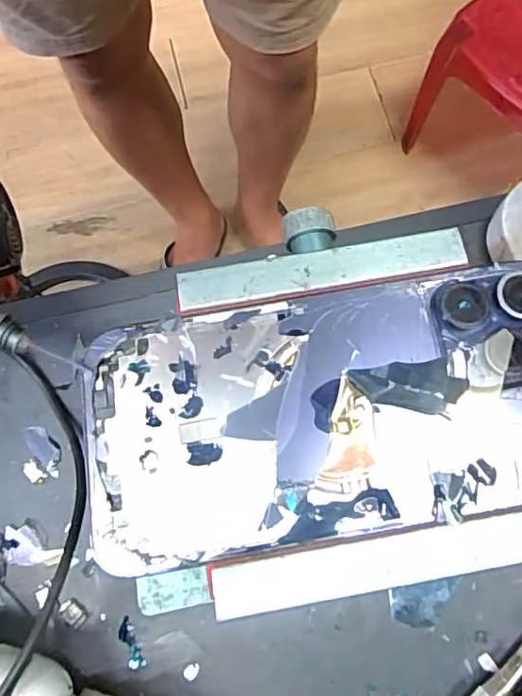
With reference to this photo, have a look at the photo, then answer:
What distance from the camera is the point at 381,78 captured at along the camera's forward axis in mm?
1179

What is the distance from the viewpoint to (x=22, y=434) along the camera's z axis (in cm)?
26.0

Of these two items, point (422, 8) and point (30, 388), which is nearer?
point (30, 388)

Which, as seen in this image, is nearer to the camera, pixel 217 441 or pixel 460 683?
pixel 217 441

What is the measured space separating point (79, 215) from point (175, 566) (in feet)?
3.61

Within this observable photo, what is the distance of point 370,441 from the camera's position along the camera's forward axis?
0.593 ft

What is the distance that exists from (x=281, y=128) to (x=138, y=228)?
43.6 cm

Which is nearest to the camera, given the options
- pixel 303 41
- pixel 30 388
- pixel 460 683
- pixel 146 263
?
pixel 460 683

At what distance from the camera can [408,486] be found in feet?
0.58

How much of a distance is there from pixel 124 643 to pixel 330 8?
24.80 inches

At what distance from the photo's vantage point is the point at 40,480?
25.3 centimetres

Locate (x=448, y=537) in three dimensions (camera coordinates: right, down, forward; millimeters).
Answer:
(55, 55, 170)

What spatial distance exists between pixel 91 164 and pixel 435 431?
1.16 m

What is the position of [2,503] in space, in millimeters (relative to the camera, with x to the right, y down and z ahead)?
(-108, 64, 253)

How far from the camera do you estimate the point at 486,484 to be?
0.17 metres

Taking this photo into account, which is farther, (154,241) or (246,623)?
(154,241)

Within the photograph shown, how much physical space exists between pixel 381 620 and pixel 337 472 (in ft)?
0.30

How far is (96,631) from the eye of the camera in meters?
0.24

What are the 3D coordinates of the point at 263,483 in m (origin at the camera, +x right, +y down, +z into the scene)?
(0.001, 0.041, 0.179)

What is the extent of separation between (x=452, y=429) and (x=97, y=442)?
0.364 ft

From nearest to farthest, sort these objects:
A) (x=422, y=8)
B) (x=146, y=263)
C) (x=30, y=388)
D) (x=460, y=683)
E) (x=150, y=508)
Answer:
(x=150, y=508) < (x=460, y=683) < (x=30, y=388) < (x=146, y=263) < (x=422, y=8)

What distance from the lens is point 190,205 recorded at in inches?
38.61

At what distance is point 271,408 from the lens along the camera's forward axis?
18.5 centimetres
